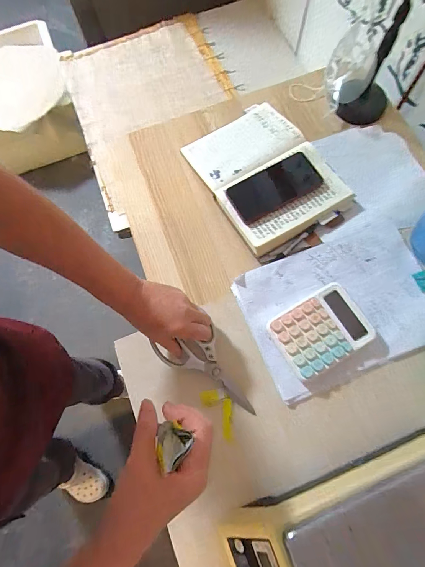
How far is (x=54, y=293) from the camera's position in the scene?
1210 millimetres

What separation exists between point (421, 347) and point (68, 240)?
520 millimetres

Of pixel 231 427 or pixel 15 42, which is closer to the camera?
pixel 231 427

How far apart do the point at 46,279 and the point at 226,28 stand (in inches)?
46.37

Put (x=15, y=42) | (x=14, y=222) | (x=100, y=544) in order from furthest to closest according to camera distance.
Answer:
(x=15, y=42), (x=14, y=222), (x=100, y=544)

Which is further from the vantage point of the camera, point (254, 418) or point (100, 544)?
point (254, 418)

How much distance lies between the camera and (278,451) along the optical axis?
43.2 cm

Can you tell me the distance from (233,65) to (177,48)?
20.7 cm

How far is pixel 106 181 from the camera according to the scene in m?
0.930

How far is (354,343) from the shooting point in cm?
45.3

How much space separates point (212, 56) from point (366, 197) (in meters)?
0.901

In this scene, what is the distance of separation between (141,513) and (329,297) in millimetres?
375

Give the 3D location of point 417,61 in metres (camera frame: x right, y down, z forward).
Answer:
(0.449, -0.486, 0.664)

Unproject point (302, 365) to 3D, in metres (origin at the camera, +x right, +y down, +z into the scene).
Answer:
(0.133, 0.121, 0.448)

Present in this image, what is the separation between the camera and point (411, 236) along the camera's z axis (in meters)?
0.519

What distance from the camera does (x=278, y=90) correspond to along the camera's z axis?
64.1 centimetres

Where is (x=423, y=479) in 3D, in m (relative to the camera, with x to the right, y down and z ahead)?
(0.233, 0.216, 0.334)

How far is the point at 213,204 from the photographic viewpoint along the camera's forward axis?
55.9 cm

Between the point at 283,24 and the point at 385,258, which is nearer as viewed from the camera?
the point at 385,258

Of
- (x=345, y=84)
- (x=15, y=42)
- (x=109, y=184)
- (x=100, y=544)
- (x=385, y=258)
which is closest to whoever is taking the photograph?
(x=100, y=544)

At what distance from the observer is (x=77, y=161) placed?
1496 millimetres

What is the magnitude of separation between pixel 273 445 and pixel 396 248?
0.374 metres

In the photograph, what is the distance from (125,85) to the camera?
1058 mm
